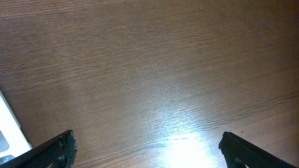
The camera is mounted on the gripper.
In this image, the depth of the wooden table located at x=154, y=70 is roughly 268 millimetres.
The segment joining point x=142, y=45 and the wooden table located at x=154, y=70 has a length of 48 millimetres.
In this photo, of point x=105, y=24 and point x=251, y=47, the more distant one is point x=251, y=47.
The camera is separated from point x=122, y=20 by 239 millimetres.
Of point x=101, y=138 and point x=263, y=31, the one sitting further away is point x=263, y=31.
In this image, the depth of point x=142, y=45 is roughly 255 millimetres.
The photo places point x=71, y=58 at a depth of 231 millimetres.
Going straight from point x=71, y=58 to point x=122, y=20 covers 99 millimetres.
